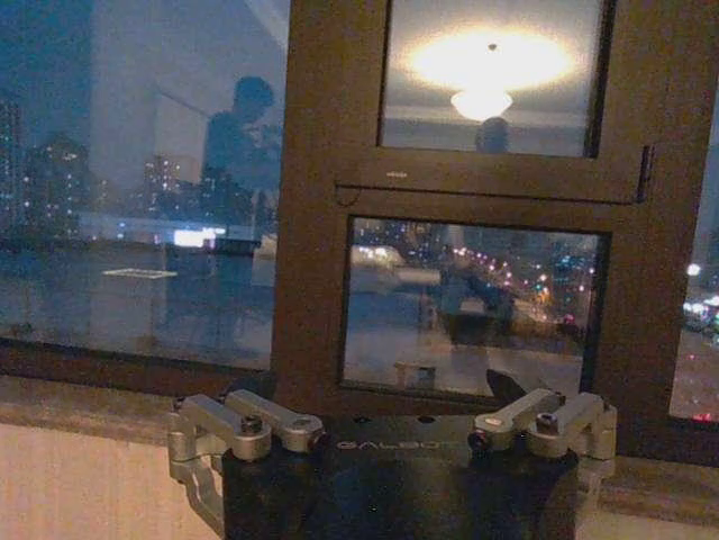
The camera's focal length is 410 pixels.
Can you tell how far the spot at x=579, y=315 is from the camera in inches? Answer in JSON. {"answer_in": 26.2}
